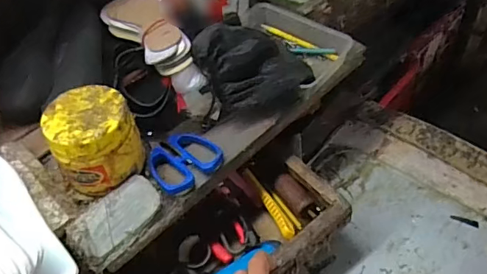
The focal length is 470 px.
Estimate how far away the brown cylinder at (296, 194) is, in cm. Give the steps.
Edges: (277, 177), (305, 208)
Real size: about 5.6 cm
Apparent size = sqrt((305 - 277)^2 + (208 - 177)^2) = 42 px
Distance from the camera = focal length * real size / apparent size = 470 * 5.6 / 42 = 62.7 cm
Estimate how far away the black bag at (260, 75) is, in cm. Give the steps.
Edges: (199, 68), (311, 68)
Real size: about 14.5 cm
Apparent size = 311 - 199 = 112 px
Distance from the camera = focal length * real size / apparent size = 470 * 14.5 / 112 = 60.8 cm
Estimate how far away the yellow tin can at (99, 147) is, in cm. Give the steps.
Edges: (70, 89), (117, 186)
Real size: about 12.4 cm
Apparent size = sqrt((117 - 70)^2 + (186 - 89)^2) = 108 px
Distance from the camera = focal length * real size / apparent size = 470 * 12.4 / 108 = 54.0 cm
